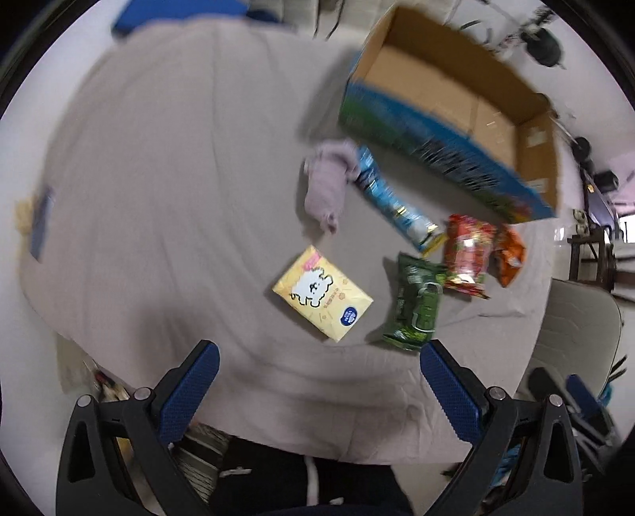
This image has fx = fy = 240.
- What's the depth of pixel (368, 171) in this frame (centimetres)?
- About 26.8 centimetres
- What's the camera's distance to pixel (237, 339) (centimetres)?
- About 26.5 centimetres
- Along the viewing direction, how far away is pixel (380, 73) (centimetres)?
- About 27.9 centimetres
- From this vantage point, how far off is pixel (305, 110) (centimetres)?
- About 27.2 centimetres
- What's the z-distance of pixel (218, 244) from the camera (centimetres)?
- About 26.3 centimetres
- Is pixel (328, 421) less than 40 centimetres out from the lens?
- Yes
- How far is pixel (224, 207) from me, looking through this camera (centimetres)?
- About 26.3 centimetres
